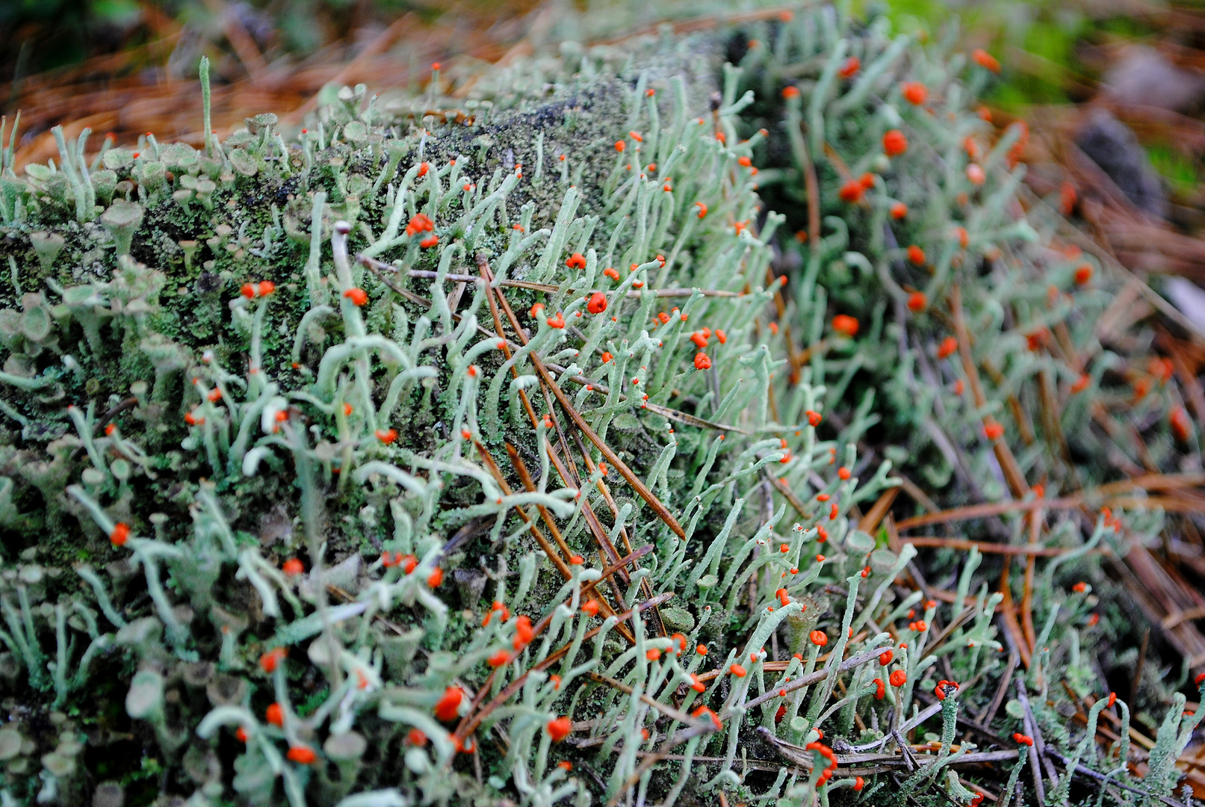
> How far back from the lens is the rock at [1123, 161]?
roughly 332 mm
